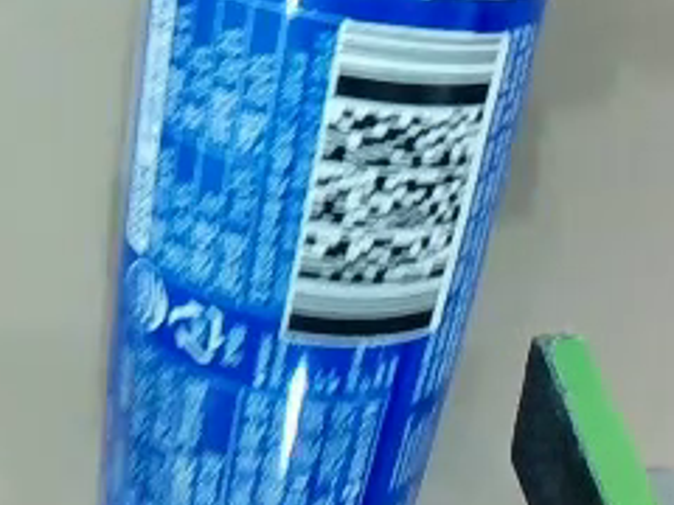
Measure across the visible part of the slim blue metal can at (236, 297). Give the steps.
Real size ≈ 4.9 cm
Endpoints: (113, 278), (463, 332)
Size in the image = √((463 − 113)² + (332 − 278)²) = 354 px
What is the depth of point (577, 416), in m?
0.114
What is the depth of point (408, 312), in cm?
12.6
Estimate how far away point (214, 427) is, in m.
0.133
